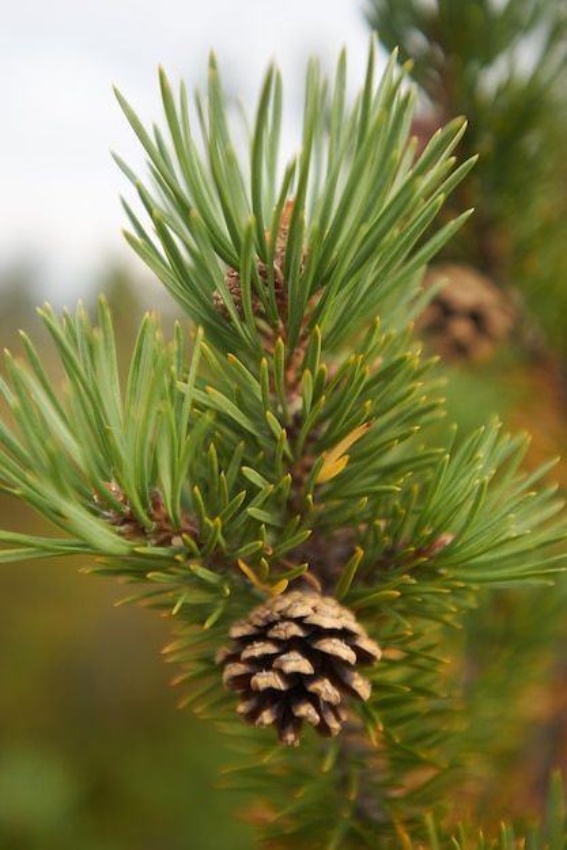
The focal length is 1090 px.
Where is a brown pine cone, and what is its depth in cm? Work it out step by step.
Position in the image: (297, 664)
Edges: (241, 695), (362, 627)
Apparent size = √((362 - 241)² + (695 - 627)²) = 139 px
Real size ≈ 3.3 cm
Distance = focal length · real size / apparent size = 1090 · 3.3 / 139 = 25.9 cm
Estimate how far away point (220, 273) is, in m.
0.256
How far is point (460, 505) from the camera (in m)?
0.261
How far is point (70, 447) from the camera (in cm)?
25.0
